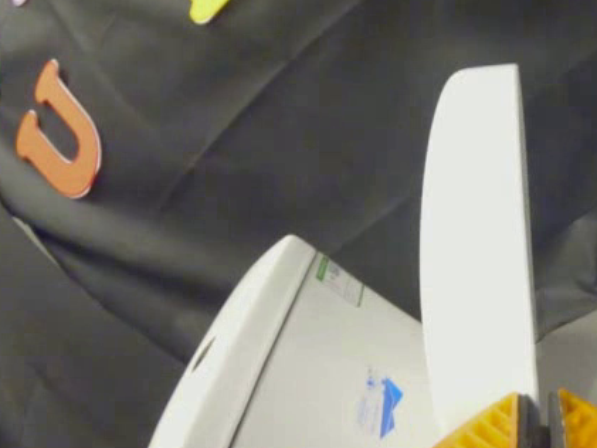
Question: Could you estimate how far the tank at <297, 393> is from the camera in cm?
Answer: 40.5

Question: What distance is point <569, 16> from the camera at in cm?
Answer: 67.0

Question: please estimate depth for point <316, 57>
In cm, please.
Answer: 82.6

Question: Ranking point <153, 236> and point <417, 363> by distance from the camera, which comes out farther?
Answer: point <153, 236>

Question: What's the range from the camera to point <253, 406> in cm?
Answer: 37.5

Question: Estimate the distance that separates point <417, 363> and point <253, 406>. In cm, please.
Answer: 22.7

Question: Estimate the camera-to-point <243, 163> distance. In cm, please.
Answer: 96.6

